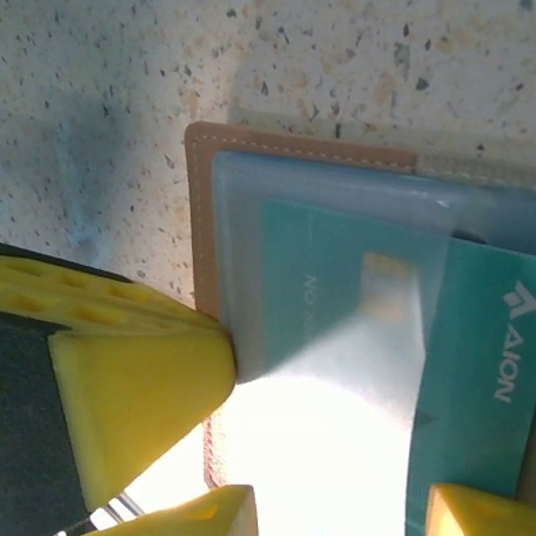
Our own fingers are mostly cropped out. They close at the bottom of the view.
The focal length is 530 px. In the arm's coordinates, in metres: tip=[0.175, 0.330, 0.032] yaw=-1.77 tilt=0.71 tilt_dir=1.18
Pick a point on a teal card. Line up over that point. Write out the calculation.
Teal card: pixel (496, 377)
Going straight down, the gripper lands at: (392, 471)
Error right in the image: about 0.018 m
Error up in the image: about 0.026 m
Image right, in the arm's axes = (cos(yaw), sin(yaw)) = (cos(-1.77), sin(-1.77)) = (-0.198, -0.980)
Image up, in the arm's axes = (-sin(yaw), cos(yaw)) = (0.980, -0.198)
Move = error right * image right + error up * image up = 0.018 * (-0.198, -0.980) + 0.026 * (0.980, -0.198) = (0.022, -0.023) m
New position = tip + move = (0.175, 0.330) + (0.022, -0.023) = (0.197, 0.307) m
Length of the move = sqrt(0.022^2 + (-0.023)^2) = 0.032 m
Lined up already (within 0.02 m)? 0.032 >= 0.02, so no
